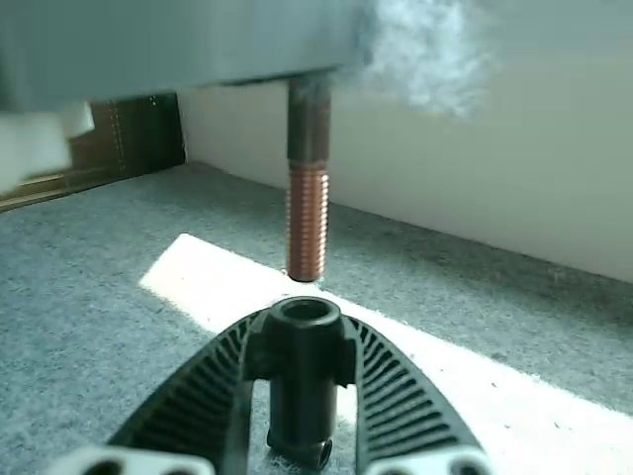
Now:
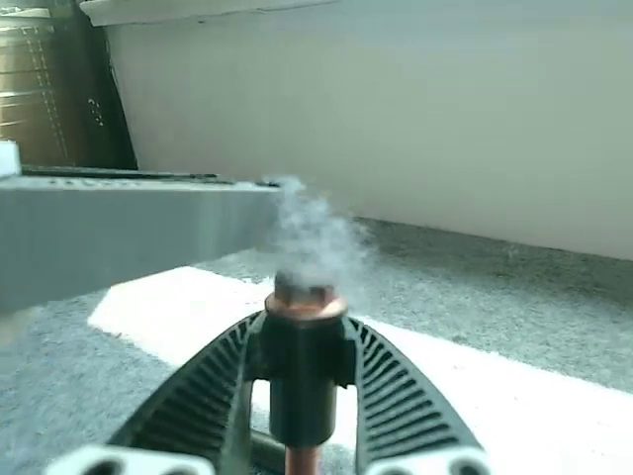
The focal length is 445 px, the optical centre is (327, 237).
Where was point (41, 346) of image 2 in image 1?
[86, 312]
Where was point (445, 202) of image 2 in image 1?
[493, 216]
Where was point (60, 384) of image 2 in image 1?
[103, 351]
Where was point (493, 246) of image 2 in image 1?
[538, 266]
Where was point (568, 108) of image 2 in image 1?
out of view
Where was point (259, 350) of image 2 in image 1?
on the gripper
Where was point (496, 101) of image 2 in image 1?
[560, 118]
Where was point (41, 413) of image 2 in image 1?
[82, 376]
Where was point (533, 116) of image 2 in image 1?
[598, 138]
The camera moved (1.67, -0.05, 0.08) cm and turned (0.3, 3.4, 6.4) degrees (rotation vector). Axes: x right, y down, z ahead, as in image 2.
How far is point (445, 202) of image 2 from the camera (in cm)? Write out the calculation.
In image 1: (493, 216)
Lens distortion: small
With the camera's turn undone = (493, 216) rotated by (-0.3, -3.4, -6.4) degrees = (460, 202)
Disparity in x = 460 − 445 = 15 px
Pixels from centre = 460 − 327 = 133 px
Depth = (focal length × move right − pixels from centre × move ahead) ÷ disparity = (445 × 1.67 − 133 × 0.08) ÷ 15 = (743.15 − 10.64) ÷ 15 = 732.51 ÷ 15 = 48.8 cm
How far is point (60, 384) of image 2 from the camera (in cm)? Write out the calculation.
In image 1: (103, 351)
Lens distortion: small
With the camera's turn undone = (103, 351) rotated by (-0.3, -3.4, -6.4) degrees = (83, 384)
Disparity in x = 83 − 60 = 23 px
Pixels from centre = 83 − 327 = -244 px
Depth = (focal length × move right − pixels from centre × move ahead) ÷ disparity = (445 × 1.67 − (-244) × 0.08) ÷ 23 = (743.15 − (-19.52)) ÷ 23 = 762.67 ÷ 23 = 33.2 cm
